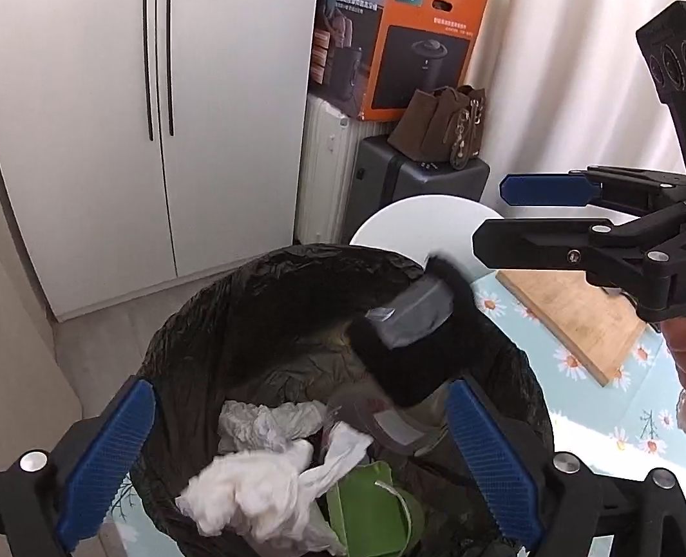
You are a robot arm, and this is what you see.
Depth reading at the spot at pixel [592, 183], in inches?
7.3 inches
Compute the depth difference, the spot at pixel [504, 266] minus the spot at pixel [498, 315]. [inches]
-15.9 inches
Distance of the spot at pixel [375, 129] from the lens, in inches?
47.5 inches
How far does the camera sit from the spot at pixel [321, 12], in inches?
42.0 inches
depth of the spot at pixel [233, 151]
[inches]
47.5 inches
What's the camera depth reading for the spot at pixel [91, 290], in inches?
47.1 inches
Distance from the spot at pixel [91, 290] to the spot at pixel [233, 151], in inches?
27.5 inches
